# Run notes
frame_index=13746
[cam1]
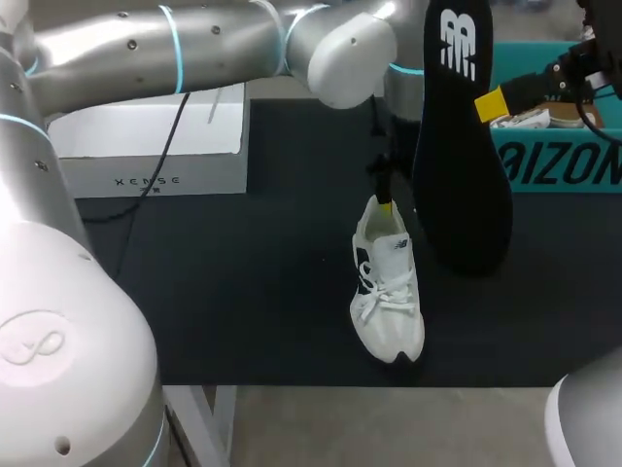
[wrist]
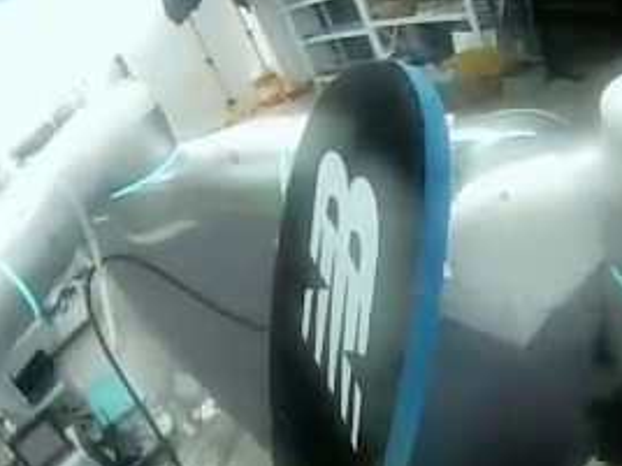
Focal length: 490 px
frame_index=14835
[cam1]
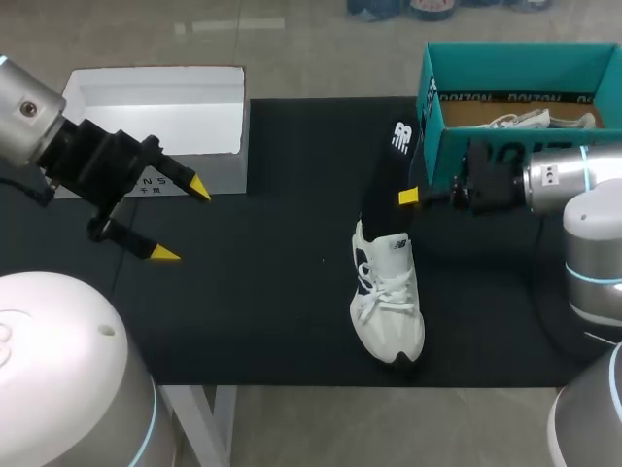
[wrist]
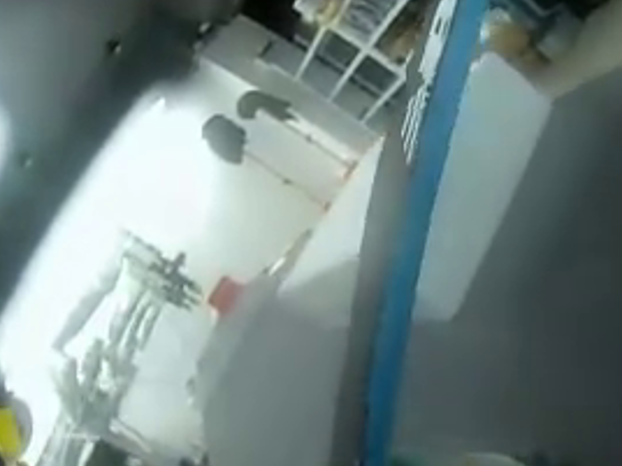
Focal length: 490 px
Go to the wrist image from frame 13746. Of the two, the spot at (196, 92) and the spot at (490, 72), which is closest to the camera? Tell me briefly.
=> Closer: the spot at (490, 72)
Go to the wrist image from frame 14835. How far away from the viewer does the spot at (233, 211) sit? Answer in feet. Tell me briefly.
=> Estimated at 15.8 feet.
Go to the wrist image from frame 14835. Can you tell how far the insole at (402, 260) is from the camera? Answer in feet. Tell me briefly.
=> Close to 0.3 feet.
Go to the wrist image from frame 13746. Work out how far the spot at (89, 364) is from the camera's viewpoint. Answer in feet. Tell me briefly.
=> Its depth is about 9.1 feet.
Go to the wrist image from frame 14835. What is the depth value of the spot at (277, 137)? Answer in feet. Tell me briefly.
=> Depth: 16.7 feet.
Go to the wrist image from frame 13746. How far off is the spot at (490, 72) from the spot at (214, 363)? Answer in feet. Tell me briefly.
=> My estimate is 10.5 feet.
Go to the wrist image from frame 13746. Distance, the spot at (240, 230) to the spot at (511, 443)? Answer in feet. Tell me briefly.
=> Looks like 3.4 feet.
